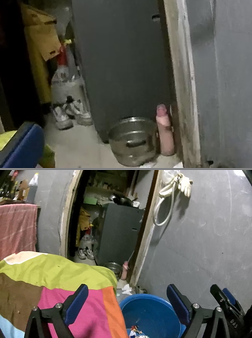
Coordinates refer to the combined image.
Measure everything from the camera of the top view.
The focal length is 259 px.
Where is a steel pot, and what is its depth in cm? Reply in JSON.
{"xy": [131, 140], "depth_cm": 103.0}
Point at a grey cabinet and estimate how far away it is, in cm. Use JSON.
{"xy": [126, 45], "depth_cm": 119.8}
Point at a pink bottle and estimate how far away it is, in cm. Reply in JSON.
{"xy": [164, 131], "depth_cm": 107.2}
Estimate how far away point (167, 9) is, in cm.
87.6
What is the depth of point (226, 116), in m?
0.87
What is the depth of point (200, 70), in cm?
88.3
